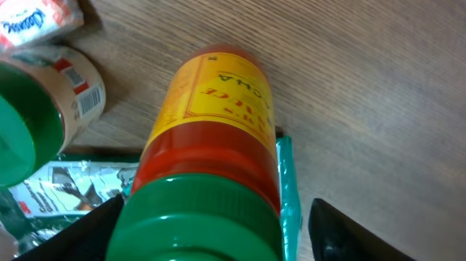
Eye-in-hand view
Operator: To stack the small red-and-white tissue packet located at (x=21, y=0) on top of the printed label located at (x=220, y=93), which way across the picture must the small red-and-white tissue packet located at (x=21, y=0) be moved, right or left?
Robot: right
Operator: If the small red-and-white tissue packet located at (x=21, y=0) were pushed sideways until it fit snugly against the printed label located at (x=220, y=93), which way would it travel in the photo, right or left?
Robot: right
